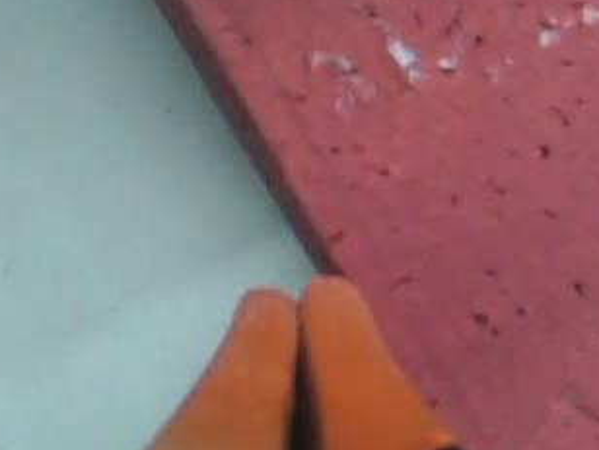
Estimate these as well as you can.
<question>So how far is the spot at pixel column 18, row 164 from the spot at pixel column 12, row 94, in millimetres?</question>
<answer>Approximately 12 millimetres.</answer>
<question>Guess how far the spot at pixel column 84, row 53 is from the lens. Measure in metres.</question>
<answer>Approximately 0.158 metres.</answer>
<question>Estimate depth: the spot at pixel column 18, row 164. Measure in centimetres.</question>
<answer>Approximately 16.0 centimetres.</answer>
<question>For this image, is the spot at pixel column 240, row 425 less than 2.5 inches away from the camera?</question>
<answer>No.</answer>
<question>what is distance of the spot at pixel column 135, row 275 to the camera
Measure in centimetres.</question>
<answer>Approximately 16.9 centimetres.</answer>
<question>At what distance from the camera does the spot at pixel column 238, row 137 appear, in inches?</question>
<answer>Approximately 6.6 inches.</answer>
